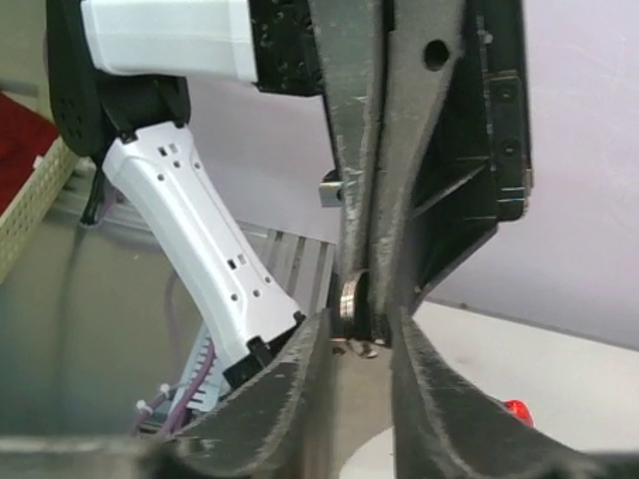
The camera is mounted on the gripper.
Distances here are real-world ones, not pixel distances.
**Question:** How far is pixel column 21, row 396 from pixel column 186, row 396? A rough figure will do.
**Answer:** 0.14 m

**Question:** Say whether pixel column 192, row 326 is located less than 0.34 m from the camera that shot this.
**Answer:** no

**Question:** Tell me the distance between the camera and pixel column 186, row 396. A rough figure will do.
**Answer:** 0.58 m

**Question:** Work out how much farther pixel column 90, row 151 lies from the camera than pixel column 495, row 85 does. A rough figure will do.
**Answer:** 0.28 m

